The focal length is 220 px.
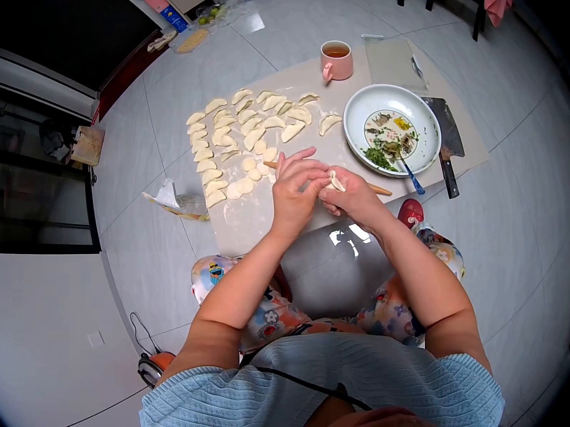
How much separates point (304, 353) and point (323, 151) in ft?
1.469

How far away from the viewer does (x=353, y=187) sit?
32.0cm

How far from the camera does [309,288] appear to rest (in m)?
0.843

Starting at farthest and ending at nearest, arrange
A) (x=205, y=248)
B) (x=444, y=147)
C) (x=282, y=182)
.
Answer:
(x=205, y=248), (x=444, y=147), (x=282, y=182)

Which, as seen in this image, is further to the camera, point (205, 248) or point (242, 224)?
point (205, 248)

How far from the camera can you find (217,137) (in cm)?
58.8

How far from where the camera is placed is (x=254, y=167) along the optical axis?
1.831 feet

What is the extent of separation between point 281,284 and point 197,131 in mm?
594

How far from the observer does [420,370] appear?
18.2cm

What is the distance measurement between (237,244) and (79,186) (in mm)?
1760

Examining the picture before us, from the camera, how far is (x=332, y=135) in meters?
0.521

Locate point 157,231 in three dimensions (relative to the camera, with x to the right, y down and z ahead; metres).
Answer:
(-0.678, 0.095, 1.038)

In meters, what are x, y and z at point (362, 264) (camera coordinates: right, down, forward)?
(0.307, 0.197, 0.816)

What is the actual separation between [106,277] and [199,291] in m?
1.284

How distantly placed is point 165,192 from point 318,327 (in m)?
0.652

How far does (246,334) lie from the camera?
1.355ft

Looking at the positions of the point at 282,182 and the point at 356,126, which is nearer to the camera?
the point at 282,182

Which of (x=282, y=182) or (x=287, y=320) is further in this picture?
(x=287, y=320)

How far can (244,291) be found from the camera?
330 mm

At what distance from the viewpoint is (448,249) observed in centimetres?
32.9

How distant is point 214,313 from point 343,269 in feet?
2.036

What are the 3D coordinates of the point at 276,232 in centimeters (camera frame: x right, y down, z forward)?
(-1.3, 2.8, 33.5)

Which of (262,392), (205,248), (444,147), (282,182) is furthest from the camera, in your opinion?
(205,248)
